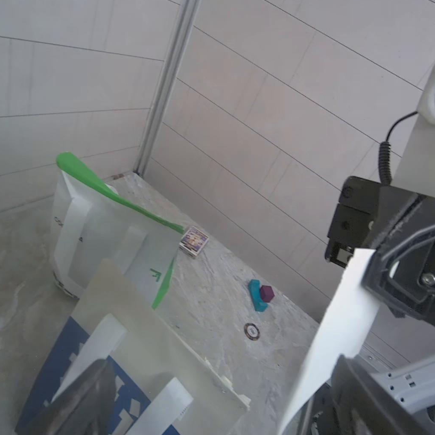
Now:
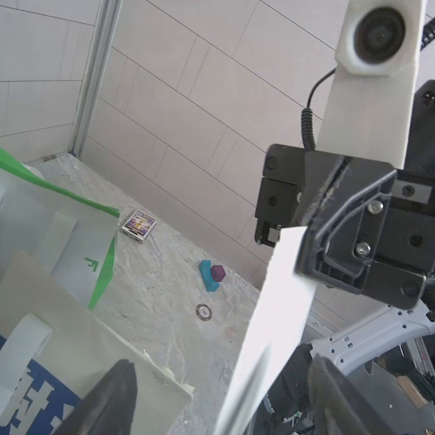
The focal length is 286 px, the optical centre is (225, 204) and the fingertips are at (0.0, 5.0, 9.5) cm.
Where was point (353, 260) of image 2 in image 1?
[417, 287]
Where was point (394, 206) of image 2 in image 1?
out of view
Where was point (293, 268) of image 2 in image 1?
[359, 282]
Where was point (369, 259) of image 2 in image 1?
[434, 289]
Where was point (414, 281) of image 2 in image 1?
out of view
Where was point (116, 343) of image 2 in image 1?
[181, 349]
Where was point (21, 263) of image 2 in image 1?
[107, 269]
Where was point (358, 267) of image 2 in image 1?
[422, 294]
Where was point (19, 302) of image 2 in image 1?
[103, 303]
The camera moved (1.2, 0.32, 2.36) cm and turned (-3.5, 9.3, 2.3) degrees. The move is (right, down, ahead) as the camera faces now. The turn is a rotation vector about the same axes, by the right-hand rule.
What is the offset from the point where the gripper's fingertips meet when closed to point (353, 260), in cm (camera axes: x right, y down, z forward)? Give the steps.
Same point in image 1: (417, 287)
Lens distortion: small
Without the rotation = (417, 287) rotated by (3.5, -9.3, -2.3) degrees = (356, 256)
Disparity in y = 256 − 260 = -4 px, too small to triangulate
Estimated depth ≈ 15.6 cm
Right of the camera ≈ 7.0 cm
Down from the camera ≈ 2.9 cm
Offset = (right, down, depth) − fingertips = (7.0, 2.9, 15.6) − (0.0, 5.0, 9.5) = (7.0, -2.1, 6.1) cm
Would closing now pinch that exact spot? no
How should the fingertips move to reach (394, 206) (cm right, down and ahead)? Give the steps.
Same point in image 1: out of view, so can't triangulate
Estimated depth ≈ 17.5 cm
Right of the camera = (x − centre x) × depth / focal length = (394 − 225) × 17.5 / 286 = 10.3 cm
Down from the camera = (y − centre y) × depth / focal length = (206 − 204) × 17.5 / 286 = 0.1 cm
Offset = (right, down, depth) − fingertips = (10.3, 0.1, 17.5) − (0.0, 5.0, 9.5) = (10.3, -4.9, 8.0) cm
Would closing now pinch that exact spot? no
